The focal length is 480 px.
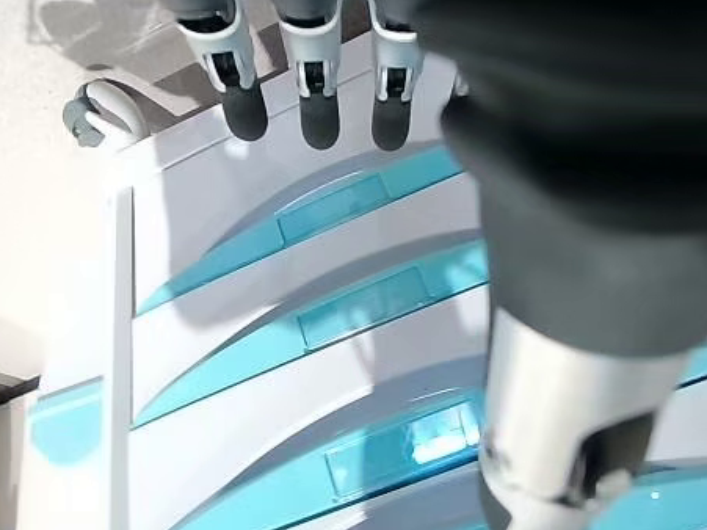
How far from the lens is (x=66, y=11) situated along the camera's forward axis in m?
0.634

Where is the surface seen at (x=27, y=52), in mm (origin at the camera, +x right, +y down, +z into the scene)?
(-444, -289, 660)

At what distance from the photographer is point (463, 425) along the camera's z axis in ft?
0.971

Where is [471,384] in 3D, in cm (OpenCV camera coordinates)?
(7.3, 7.6, 30.8)

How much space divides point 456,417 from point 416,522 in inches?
2.52

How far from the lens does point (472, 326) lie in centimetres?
33.3

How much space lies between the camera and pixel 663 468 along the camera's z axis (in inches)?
9.91

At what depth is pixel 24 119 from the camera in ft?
2.379

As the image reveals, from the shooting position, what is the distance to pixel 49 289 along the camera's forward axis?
995 mm

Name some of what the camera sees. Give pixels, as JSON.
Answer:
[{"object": "drawer fronts", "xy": [317, 312]}]

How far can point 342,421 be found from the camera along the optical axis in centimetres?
32.5

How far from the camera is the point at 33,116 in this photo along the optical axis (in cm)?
72.6
